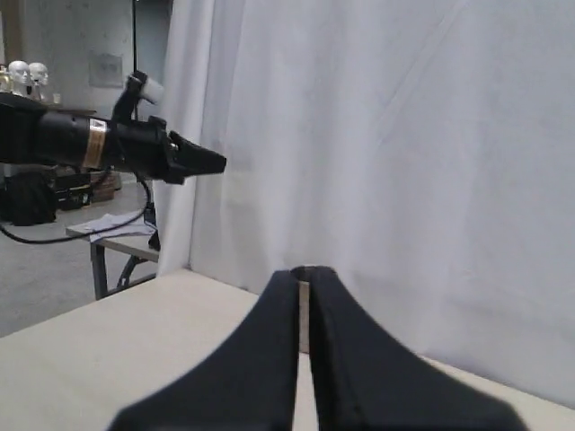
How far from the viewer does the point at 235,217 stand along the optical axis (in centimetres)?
103.9

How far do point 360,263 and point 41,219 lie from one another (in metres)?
4.00

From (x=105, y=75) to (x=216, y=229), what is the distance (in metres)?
4.33

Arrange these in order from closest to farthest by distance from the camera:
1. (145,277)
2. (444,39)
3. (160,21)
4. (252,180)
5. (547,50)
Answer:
(547,50)
(444,39)
(252,180)
(145,277)
(160,21)

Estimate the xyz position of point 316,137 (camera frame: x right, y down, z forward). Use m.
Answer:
(0.061, -0.123, 0.897)

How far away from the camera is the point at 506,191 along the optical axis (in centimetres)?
71.5

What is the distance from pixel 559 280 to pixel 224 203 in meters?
0.69

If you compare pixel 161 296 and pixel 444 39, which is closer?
pixel 444 39

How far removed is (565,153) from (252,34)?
2.059 feet

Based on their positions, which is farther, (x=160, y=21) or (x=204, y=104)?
(x=160, y=21)

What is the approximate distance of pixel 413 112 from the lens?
0.78 meters

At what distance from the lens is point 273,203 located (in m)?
0.97

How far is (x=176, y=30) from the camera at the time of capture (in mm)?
1017

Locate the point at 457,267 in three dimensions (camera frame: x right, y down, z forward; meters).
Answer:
(0.297, 0.119, 0.773)

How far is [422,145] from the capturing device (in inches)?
30.70

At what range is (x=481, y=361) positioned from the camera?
774 millimetres

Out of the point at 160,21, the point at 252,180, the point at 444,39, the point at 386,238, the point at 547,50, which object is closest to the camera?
the point at 547,50

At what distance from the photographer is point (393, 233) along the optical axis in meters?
0.83

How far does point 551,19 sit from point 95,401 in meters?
0.88

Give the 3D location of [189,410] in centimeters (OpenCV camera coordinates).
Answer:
(-1.2, 2.6, 5.5)

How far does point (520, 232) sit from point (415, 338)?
0.28 m

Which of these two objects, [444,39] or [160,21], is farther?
[160,21]

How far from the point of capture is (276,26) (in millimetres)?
908
